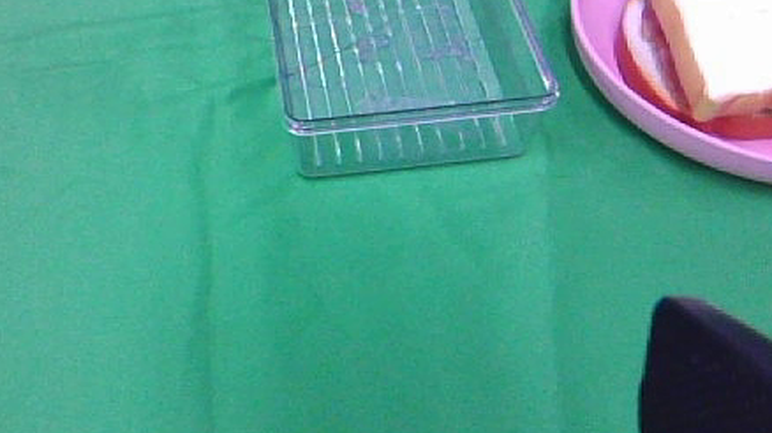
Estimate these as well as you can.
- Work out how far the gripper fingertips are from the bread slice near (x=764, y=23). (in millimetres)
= 445
